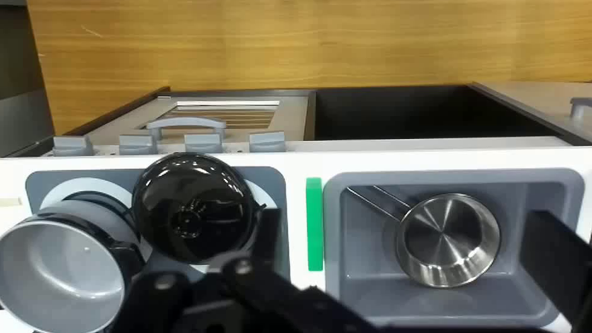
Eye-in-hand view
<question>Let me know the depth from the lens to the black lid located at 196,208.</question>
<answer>Estimated at 441 millimeters.</answer>
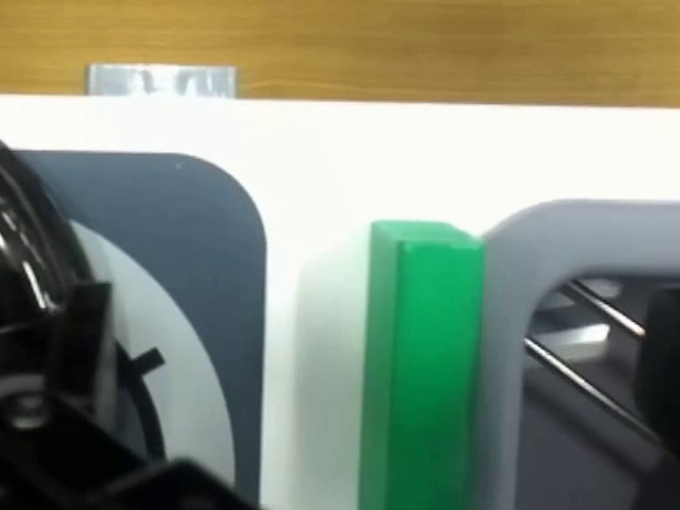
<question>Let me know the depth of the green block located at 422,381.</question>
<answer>Estimated at 182 millimeters.</answer>
